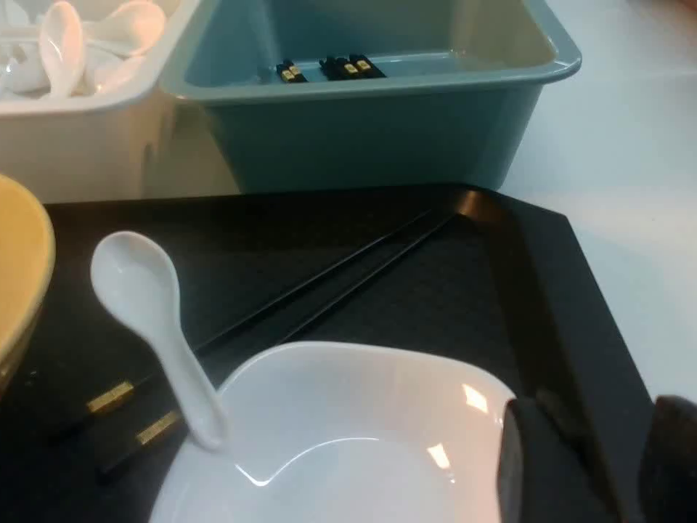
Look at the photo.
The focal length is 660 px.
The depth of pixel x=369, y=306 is 34 centimetres.
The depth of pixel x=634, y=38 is 61 centimetres.
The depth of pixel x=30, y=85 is 51 centimetres.
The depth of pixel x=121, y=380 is 32 centimetres.
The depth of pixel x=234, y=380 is 27 centimetres.
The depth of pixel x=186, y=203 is 42 centimetres.
